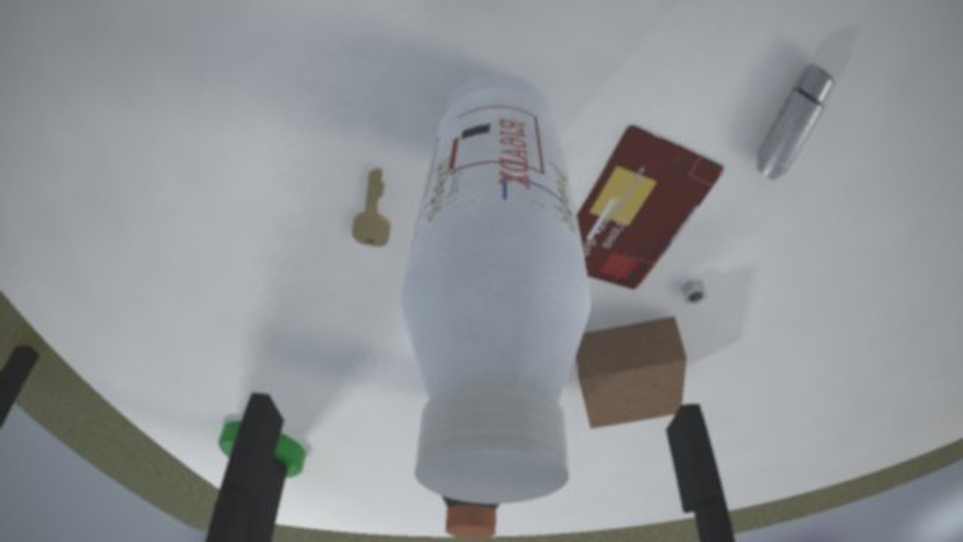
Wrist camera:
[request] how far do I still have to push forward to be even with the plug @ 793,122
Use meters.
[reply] Approx. 0.106 m
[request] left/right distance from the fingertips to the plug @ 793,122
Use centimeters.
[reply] Right: 13.0 cm
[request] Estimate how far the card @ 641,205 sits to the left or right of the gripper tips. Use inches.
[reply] Right: 3.0 in
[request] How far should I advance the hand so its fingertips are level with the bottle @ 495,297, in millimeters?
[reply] Approx. 10 mm
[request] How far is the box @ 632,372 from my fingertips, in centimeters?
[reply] Approx. 16.9 cm
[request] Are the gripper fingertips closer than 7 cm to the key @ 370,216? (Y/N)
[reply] N
